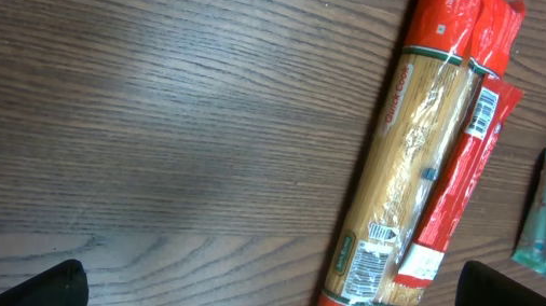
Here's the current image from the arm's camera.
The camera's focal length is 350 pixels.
By my estimate, point (123, 21) is 18.2 centimeters from the camera.
Measured point to point, point (439, 1) and point (306, 123) are 11.6 centimeters apart.
The estimated depth of point (526, 158) from the camera is 33.2 centimeters.
Of point (538, 197) and point (306, 123), the more distant from the viewpoint is point (538, 197).
Relative to the camera, point (313, 249) sits at a depth of 26.1 centimeters.
The segment joining point (538, 197) and point (105, 50) has a length of 39.0 centimeters.
